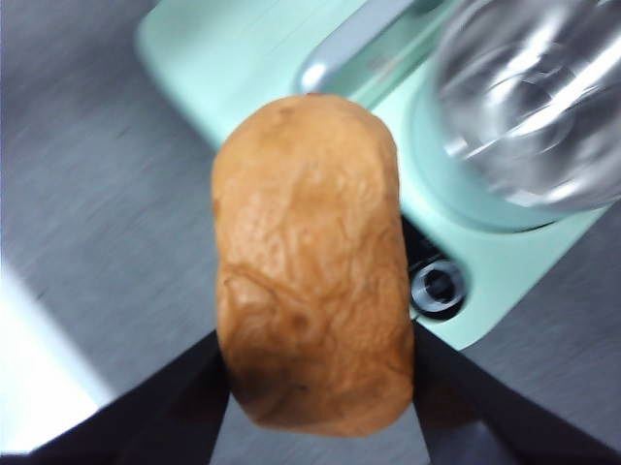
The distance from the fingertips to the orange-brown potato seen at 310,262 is 36 millimeters.
